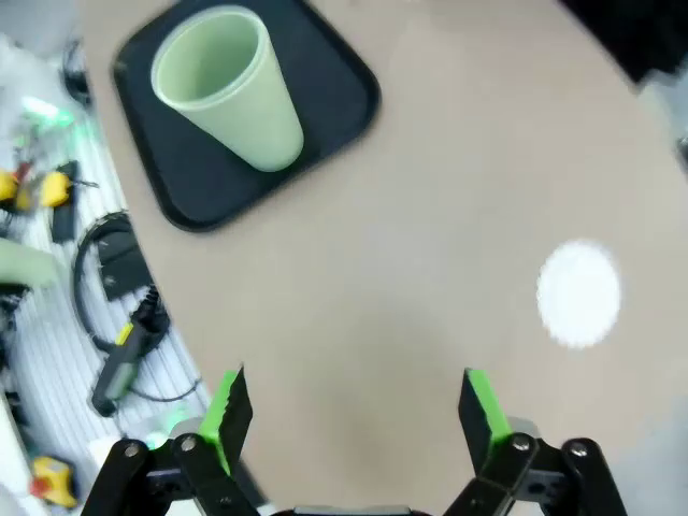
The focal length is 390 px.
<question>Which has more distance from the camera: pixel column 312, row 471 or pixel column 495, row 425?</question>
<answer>That's pixel column 312, row 471.</answer>
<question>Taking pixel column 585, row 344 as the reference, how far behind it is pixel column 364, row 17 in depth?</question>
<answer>I'd say 2.3 in.</answer>
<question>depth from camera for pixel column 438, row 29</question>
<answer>14.7 in or so.</answer>
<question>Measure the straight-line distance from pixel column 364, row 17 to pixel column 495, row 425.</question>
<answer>About 17.4 in apart.</answer>
